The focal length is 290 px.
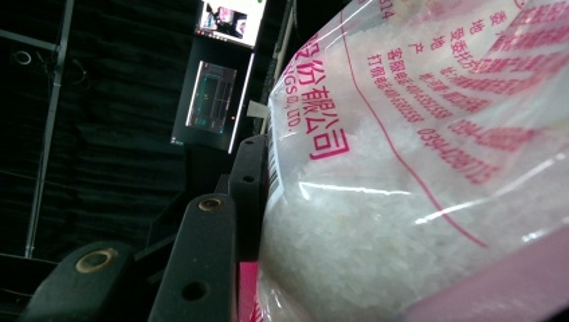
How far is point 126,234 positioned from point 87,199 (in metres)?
0.360

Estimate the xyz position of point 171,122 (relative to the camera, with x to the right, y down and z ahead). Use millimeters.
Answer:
(-772, -262, 1984)

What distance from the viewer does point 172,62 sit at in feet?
6.346

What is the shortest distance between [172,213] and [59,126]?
3.513 ft

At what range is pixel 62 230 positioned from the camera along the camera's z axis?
2043 millimetres

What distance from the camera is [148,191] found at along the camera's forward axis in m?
2.031

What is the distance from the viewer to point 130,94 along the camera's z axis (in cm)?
194.6

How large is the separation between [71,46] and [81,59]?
0.099m

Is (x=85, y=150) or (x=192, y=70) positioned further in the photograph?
(x=85, y=150)

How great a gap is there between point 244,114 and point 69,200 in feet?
4.693

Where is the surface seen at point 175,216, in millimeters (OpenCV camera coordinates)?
(-615, 313, 1637)

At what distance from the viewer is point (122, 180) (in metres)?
2.013

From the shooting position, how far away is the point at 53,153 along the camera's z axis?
197.2 cm

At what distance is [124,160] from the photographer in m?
1.997

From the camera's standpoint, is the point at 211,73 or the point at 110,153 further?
the point at 110,153

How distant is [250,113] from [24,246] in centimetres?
200.4

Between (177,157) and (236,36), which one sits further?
(177,157)

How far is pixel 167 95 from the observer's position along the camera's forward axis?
6.425 ft

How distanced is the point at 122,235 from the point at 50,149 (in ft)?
2.487

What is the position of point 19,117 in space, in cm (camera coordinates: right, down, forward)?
(-177.3, -29.3, 193.4)

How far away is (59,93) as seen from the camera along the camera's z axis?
1919mm
